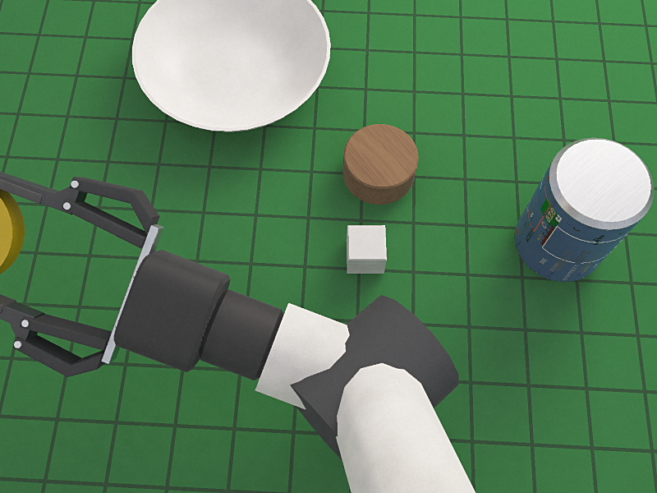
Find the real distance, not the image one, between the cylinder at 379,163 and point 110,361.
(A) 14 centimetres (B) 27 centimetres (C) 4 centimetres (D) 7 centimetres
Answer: B
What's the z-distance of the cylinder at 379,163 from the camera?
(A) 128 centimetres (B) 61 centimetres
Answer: B
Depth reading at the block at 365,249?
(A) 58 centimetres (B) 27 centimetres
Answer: A
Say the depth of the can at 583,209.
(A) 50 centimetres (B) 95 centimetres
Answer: A
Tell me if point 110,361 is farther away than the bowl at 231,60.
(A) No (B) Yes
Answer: A
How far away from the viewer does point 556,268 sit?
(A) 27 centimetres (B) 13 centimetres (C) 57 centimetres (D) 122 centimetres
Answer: C
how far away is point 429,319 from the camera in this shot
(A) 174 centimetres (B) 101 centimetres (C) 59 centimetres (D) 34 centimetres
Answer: C
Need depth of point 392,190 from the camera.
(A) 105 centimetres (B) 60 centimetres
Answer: B
